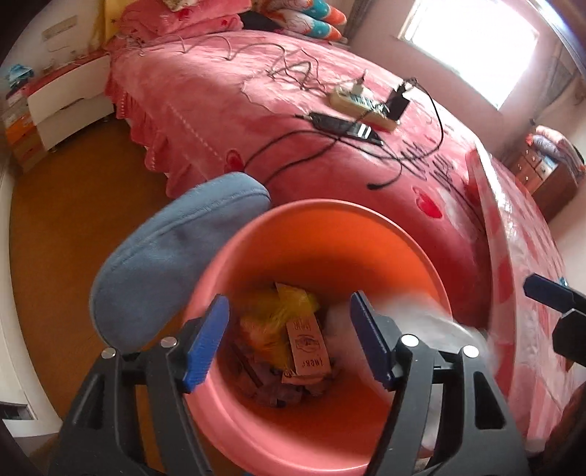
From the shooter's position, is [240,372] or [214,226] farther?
[240,372]

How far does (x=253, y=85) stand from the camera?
1.228 ft

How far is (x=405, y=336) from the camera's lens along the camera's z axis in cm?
7.3

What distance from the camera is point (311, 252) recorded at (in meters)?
0.23

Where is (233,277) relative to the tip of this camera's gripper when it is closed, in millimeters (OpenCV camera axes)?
(-40, -7, 27)

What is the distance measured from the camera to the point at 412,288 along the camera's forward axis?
19.8 centimetres

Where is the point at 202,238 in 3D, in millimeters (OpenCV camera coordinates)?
(-81, -1, 198)

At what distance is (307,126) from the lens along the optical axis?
322 mm

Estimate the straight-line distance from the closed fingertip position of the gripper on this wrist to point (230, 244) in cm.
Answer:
4.9

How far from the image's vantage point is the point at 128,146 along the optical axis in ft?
2.74

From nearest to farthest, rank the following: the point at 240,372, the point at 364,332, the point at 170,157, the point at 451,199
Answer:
1. the point at 364,332
2. the point at 240,372
3. the point at 451,199
4. the point at 170,157

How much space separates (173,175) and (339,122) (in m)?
0.40

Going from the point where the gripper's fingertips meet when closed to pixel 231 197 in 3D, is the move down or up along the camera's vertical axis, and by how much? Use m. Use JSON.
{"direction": "up", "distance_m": 0.077}

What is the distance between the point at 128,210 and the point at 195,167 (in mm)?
473

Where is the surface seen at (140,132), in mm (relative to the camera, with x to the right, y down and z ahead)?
(-484, -347, 554)

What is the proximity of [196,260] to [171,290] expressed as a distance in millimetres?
37

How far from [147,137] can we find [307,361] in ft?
2.35

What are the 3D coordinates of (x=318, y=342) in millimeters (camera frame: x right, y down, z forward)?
(32, 114, 229)

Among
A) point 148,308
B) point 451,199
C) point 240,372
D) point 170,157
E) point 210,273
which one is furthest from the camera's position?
point 170,157

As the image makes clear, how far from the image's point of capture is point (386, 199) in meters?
0.26

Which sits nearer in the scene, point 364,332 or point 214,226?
point 364,332

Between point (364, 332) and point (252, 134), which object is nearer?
point (364, 332)

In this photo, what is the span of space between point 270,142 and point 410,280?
0.26 m

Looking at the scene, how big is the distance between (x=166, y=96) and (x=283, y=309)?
1.788ft

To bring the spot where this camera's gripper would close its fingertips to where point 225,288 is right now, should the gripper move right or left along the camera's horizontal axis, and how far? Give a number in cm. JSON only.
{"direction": "left", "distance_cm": 4.3}

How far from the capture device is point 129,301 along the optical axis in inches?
5.90

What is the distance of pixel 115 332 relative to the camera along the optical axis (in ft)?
0.47
